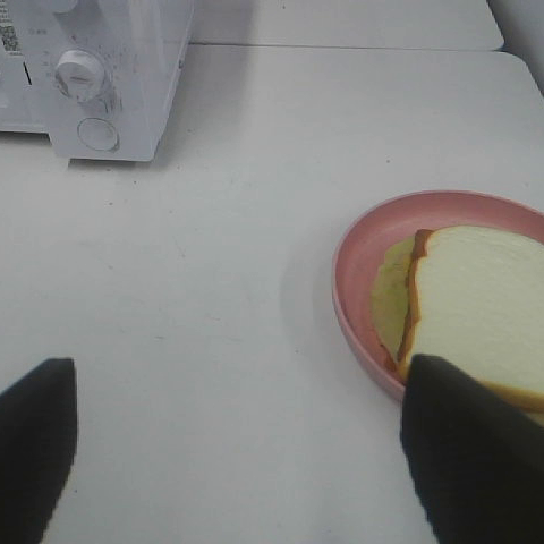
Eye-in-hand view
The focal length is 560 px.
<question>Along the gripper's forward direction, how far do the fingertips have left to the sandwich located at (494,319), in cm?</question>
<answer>22.2</answer>
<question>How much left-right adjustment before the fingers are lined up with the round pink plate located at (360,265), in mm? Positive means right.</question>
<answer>+101</answer>
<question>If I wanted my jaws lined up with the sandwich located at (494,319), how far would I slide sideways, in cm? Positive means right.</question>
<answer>+16.8</answer>
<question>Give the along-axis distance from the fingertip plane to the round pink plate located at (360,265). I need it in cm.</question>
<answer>30.7</answer>
